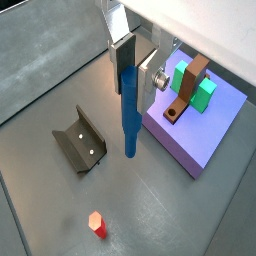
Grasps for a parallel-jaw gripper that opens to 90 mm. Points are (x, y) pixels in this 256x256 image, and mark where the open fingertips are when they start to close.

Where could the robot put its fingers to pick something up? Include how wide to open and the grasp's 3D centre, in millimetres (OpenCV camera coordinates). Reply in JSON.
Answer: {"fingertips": [[89, 238], [107, 213]], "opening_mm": 42, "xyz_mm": [-48, 131, 276]}

